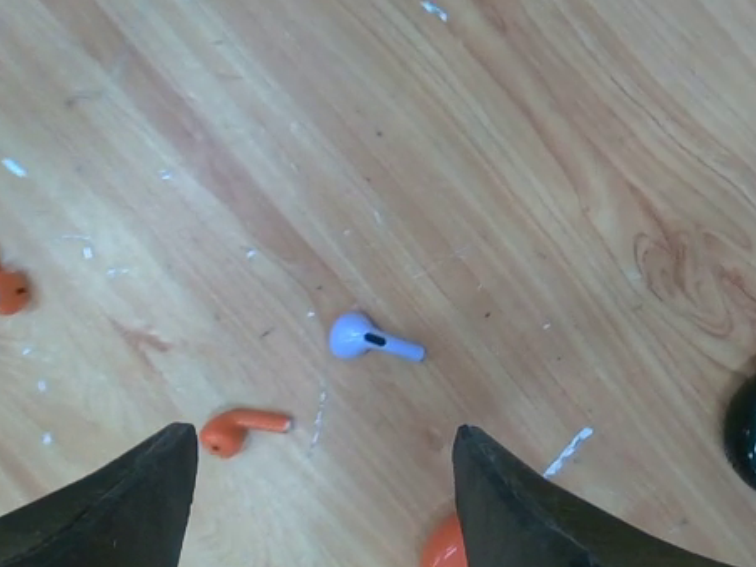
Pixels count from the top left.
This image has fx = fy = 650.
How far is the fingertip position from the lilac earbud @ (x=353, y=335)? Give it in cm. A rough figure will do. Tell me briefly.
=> About 8 centimetres.
